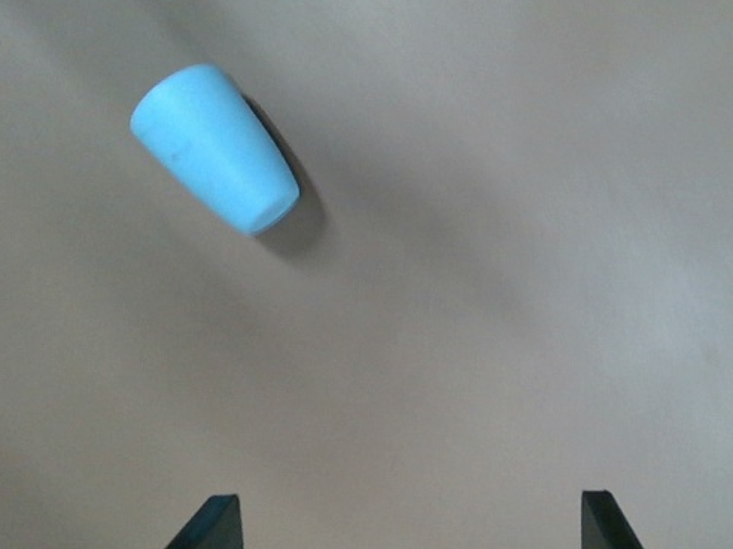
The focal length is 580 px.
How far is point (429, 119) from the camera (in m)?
0.43
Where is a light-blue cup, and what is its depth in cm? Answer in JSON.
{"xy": [194, 121], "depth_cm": 38.4}
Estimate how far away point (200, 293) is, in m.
0.47
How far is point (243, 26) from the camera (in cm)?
43.4
